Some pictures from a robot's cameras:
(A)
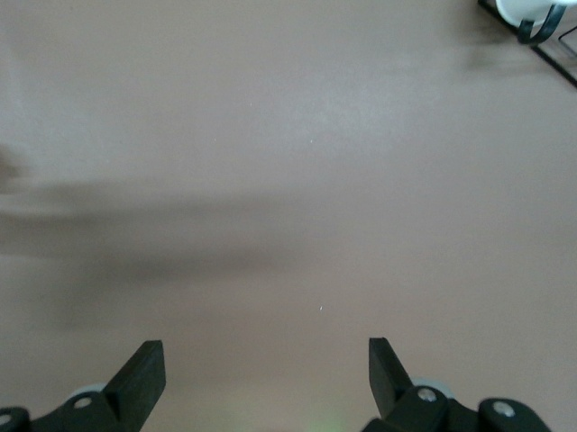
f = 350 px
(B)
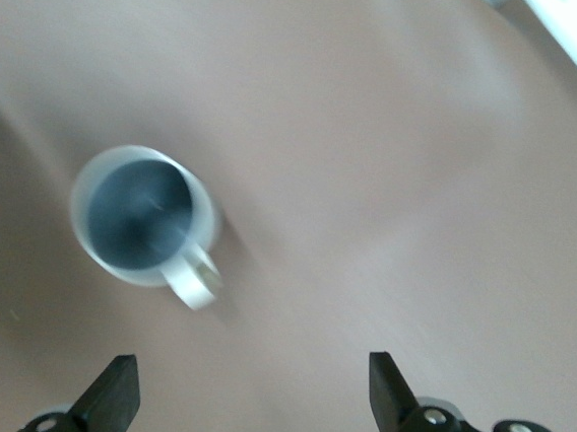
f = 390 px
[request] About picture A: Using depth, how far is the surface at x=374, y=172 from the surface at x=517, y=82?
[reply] They're about 261mm apart.
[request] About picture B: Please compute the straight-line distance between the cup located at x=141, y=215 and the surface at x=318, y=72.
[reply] Close to 196mm.
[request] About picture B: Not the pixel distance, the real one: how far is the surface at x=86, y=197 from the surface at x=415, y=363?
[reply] About 309mm.
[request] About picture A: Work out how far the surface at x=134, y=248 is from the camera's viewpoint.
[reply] Around 604mm.
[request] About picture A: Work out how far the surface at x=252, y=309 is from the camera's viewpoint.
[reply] 627mm, roughly.
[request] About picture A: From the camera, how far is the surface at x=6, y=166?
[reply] It's roughly 576mm from the lens.
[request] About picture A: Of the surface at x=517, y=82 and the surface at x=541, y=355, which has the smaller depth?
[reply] The surface at x=517, y=82, it seems.
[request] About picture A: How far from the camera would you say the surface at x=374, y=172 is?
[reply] The camera is 577mm from the surface at x=374, y=172.
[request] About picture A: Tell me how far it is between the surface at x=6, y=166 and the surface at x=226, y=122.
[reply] They're about 377mm apart.
